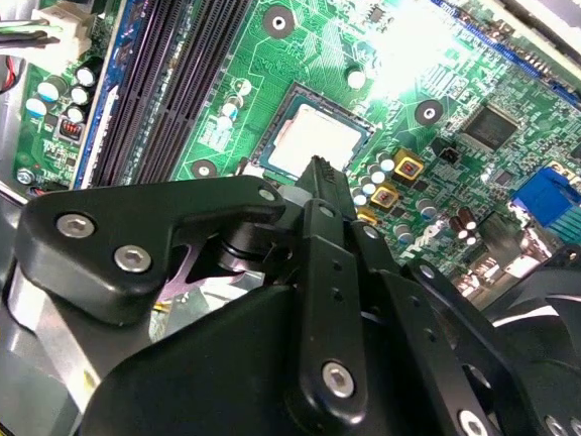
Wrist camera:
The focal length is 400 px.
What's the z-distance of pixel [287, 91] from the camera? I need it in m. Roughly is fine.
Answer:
~0.17 m
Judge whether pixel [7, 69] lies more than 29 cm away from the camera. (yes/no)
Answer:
No
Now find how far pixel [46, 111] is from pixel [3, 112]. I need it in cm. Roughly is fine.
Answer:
~3 cm
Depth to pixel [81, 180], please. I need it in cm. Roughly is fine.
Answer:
~16 cm
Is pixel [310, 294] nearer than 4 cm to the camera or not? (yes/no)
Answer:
No
